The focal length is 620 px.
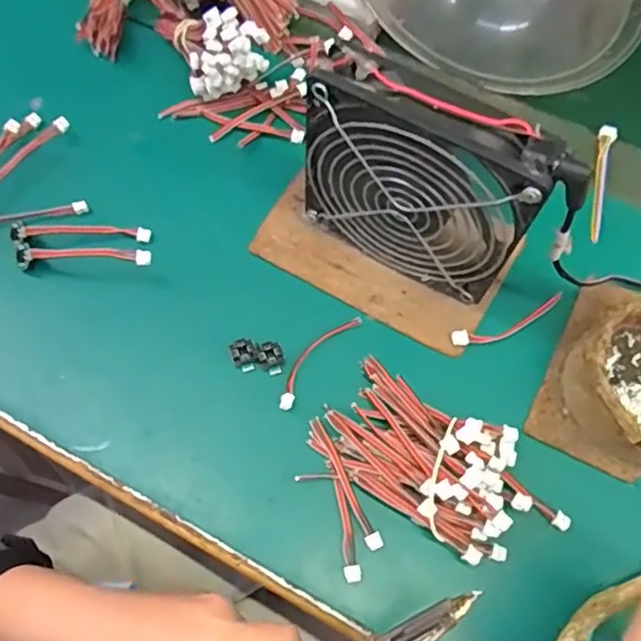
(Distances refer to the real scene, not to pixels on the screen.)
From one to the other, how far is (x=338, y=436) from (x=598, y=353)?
0.141 metres

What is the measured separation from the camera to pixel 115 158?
0.413 m

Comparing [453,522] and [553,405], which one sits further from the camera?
[553,405]

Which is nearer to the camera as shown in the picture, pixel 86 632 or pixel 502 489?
pixel 86 632

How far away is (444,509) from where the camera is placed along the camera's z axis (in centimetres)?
31.8

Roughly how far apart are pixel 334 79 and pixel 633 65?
0.289 meters

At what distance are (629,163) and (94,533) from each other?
45.6 cm

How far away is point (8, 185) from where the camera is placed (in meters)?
0.391

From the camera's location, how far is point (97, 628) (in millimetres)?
289

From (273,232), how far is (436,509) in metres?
0.192

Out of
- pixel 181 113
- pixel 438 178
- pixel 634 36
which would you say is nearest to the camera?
pixel 438 178

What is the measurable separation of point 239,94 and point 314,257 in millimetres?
132

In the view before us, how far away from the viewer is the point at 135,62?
1.461ft

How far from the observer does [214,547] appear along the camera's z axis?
32.3cm

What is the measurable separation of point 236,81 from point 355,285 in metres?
0.161

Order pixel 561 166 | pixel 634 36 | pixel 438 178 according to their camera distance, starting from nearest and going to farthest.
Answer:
pixel 561 166 < pixel 438 178 < pixel 634 36

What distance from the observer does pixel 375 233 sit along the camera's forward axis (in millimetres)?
364

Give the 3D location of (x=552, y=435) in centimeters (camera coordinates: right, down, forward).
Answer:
(12.9, 6.4, 35.1)

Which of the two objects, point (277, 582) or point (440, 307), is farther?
point (440, 307)

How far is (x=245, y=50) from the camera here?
0.389m

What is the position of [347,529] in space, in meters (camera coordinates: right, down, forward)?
(0.014, 0.110, 0.323)

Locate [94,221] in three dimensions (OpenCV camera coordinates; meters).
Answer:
(-0.144, -0.063, 0.393)

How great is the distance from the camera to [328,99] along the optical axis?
0.965 ft
